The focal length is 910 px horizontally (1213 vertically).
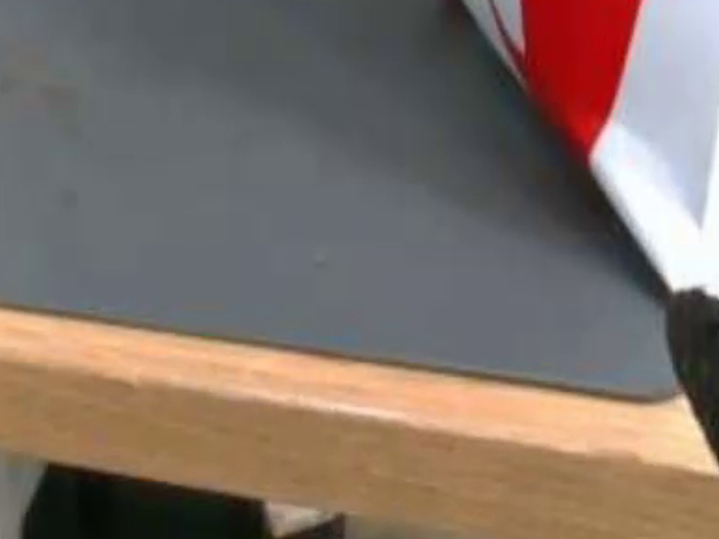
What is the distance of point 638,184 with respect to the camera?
259 mm

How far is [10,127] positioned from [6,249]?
7.6cm

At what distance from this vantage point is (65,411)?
0.227m

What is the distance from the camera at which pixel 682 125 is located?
251 millimetres

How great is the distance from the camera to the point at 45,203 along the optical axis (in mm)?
277

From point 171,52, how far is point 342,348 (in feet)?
0.636

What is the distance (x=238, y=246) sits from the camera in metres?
0.268

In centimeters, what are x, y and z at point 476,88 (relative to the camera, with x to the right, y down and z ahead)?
(4.7, -5.5, 38.8)

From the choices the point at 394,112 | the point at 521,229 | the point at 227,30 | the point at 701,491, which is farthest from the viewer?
the point at 227,30

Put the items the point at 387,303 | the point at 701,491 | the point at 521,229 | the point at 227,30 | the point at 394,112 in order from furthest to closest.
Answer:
the point at 227,30
the point at 394,112
the point at 521,229
the point at 387,303
the point at 701,491

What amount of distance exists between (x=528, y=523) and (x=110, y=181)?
157mm

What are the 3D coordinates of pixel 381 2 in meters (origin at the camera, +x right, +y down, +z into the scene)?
(0.010, -0.102, 0.475)

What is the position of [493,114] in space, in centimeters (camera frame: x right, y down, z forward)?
(5.1, -4.5, 36.7)

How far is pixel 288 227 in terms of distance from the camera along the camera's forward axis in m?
0.281

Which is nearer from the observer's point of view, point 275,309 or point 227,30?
point 275,309

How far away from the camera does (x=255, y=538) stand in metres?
1.288

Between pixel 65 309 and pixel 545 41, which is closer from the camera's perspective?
pixel 65 309

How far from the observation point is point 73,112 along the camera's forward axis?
33.5 centimetres

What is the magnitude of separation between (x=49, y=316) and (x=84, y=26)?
206 millimetres

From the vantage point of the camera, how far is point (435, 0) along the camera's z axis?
486mm

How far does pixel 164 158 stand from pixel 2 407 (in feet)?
0.341

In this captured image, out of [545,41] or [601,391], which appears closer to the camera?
[601,391]
